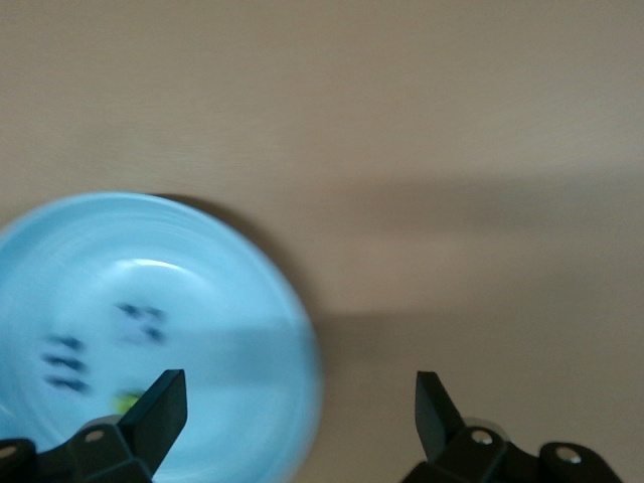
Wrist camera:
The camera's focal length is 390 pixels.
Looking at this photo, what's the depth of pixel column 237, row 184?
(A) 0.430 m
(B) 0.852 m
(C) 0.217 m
(C)
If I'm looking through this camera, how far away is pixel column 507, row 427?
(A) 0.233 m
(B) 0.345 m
(A)
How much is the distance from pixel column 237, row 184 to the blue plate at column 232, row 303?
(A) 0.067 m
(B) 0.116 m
(A)
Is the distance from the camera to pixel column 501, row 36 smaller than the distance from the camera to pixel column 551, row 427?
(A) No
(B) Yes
(B)
